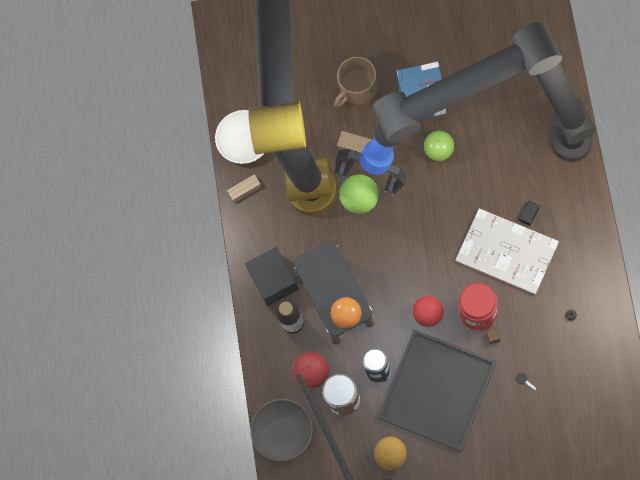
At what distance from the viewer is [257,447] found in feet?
12.440

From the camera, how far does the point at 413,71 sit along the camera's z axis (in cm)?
384.6

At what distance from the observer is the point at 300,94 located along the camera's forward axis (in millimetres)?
4043

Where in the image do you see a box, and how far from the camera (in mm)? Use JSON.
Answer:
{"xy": [271, 276], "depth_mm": 3861}

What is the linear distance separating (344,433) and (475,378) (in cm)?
31.5

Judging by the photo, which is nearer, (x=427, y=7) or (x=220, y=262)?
(x=427, y=7)

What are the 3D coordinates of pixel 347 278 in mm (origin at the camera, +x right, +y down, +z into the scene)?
(61, 85, 3791)

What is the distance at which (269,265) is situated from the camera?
152.31 inches

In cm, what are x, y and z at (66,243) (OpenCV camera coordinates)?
(-71.4, 1.0, 484.1)

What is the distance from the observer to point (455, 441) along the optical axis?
3.781 meters

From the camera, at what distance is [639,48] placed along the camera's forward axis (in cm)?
482.9

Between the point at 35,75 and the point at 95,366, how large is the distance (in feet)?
2.917

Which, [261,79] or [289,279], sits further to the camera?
[289,279]

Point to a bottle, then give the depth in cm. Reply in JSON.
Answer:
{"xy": [290, 317], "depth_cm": 377.9}

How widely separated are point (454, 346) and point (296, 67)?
0.772 metres

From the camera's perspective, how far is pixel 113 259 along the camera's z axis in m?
4.814

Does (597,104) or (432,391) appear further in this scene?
(597,104)

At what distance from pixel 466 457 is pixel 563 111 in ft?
2.580

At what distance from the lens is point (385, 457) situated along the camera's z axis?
3726 millimetres
